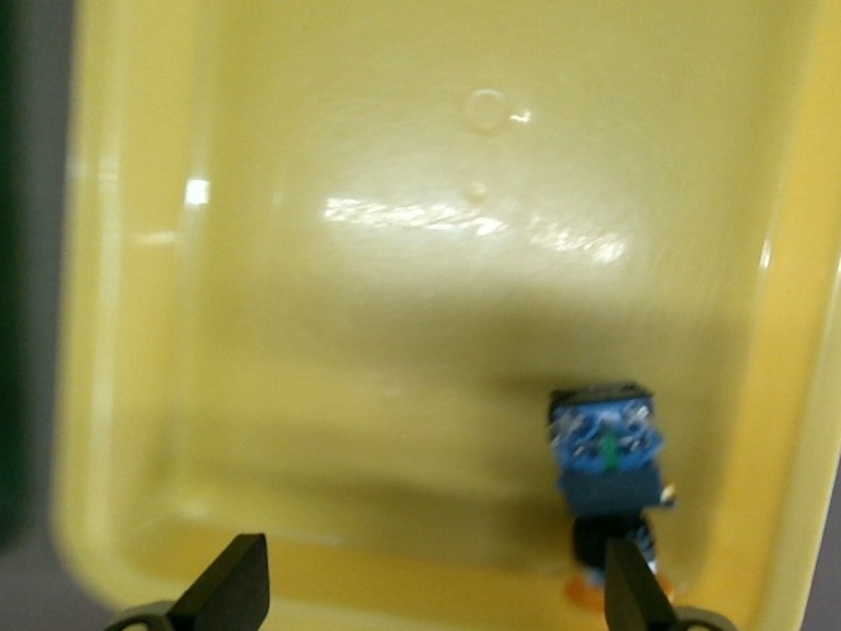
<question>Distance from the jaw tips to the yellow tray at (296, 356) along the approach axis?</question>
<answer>6.8 centimeters.</answer>
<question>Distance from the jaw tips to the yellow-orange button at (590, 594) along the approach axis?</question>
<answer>4.3 centimeters.</answer>
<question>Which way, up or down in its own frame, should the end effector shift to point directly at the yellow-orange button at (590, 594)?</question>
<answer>Down.</answer>
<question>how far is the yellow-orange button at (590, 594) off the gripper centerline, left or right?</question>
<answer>5.2 centimeters to the right.</answer>
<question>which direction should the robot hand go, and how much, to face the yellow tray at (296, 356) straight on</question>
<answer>6.0 centimeters to the left; 4.7 centimeters up.</answer>
